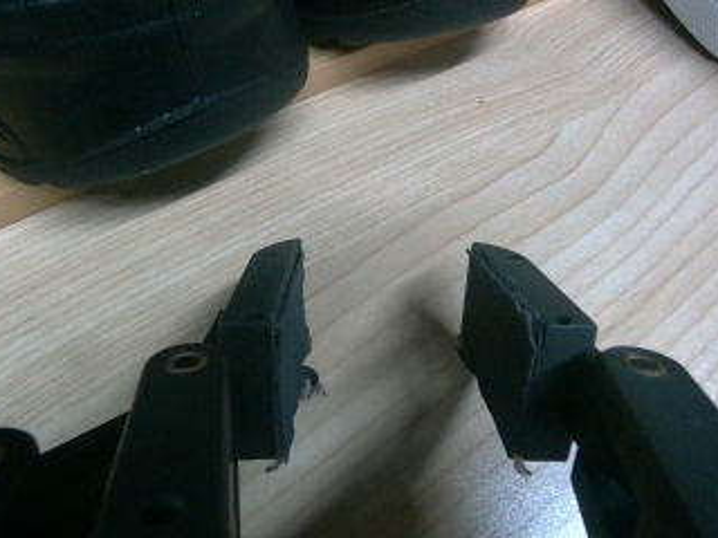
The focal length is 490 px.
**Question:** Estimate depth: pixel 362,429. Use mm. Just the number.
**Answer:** 101

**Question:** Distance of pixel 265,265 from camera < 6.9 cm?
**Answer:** no

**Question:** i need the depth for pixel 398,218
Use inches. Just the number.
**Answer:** 5.0

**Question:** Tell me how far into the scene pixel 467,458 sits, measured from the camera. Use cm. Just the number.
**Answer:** 10.0

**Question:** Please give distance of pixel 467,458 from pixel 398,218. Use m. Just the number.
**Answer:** 0.060

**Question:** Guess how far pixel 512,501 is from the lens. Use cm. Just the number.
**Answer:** 9.7

